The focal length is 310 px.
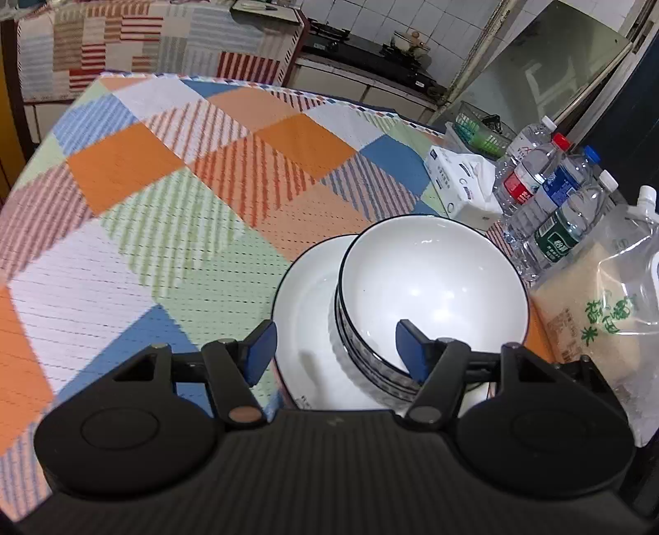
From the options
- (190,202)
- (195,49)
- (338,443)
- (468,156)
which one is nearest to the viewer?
(338,443)

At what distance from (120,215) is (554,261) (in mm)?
580

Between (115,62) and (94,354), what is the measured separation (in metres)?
1.286

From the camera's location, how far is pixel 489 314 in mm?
177

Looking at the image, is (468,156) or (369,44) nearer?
(468,156)

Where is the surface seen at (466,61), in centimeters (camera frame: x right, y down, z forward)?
(56.3, -81.7, 102.1)

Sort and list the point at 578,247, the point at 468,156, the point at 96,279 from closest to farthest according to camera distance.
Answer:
1. the point at 96,279
2. the point at 578,247
3. the point at 468,156

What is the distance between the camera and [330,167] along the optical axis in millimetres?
421

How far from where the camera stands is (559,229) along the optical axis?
368mm

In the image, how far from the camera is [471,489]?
37 mm

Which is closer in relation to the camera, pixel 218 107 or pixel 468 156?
pixel 218 107

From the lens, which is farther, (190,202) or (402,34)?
(402,34)

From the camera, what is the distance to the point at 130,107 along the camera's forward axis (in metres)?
0.349

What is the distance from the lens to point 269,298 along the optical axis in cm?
27.0

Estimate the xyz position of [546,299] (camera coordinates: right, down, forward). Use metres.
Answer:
(0.320, 0.067, 0.378)

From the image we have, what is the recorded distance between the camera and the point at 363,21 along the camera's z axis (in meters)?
1.296

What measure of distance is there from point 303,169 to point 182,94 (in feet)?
0.831

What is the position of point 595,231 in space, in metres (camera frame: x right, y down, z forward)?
(0.392, -0.035, 0.334)

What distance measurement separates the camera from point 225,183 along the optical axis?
13.03 inches

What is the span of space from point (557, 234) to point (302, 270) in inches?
15.18

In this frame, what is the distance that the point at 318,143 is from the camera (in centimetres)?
44.6

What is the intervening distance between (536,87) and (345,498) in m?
1.153

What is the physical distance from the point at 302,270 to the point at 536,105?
991 millimetres
